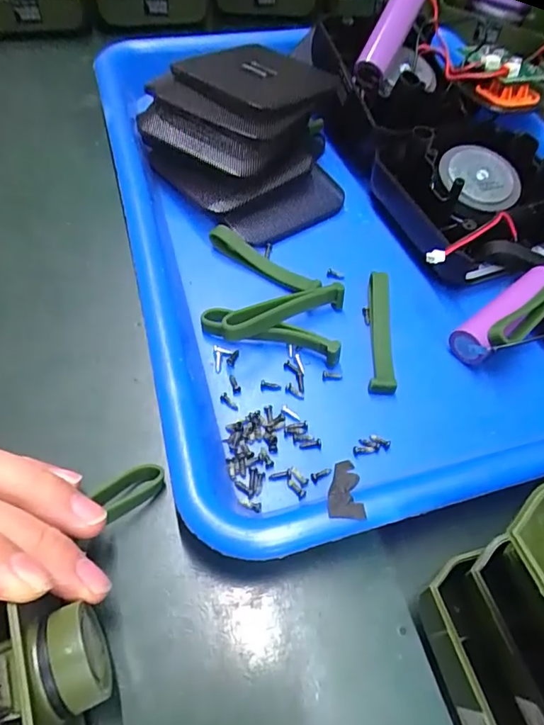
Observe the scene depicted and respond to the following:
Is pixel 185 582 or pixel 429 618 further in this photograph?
pixel 185 582

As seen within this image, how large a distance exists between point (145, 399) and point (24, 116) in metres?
0.24

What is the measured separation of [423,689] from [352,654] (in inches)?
0.96

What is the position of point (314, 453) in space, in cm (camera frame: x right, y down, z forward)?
(1.7, 3.7, 20.1)

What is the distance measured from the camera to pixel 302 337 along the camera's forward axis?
222mm

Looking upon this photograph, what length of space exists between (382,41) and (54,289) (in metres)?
0.23

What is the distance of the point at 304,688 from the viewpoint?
0.518ft

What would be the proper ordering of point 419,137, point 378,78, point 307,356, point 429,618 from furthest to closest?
point 378,78, point 419,137, point 307,356, point 429,618

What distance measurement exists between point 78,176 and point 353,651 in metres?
0.29

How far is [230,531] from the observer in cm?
15.9

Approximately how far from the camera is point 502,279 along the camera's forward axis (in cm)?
24.9

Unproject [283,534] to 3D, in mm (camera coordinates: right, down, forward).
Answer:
(4, 55, 158)

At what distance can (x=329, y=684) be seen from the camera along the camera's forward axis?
159 millimetres

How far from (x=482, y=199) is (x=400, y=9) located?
0.13m

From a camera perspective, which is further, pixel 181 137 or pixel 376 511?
pixel 181 137

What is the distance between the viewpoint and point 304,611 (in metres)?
0.17

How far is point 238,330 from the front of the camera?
0.21 meters

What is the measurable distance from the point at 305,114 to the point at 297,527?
0.23 meters

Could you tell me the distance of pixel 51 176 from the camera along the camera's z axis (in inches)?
12.01

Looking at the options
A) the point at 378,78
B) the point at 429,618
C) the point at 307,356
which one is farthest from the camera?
the point at 378,78

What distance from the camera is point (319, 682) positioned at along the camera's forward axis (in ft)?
0.52

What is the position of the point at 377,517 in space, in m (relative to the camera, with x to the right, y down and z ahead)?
(0.035, 0.051, 0.162)
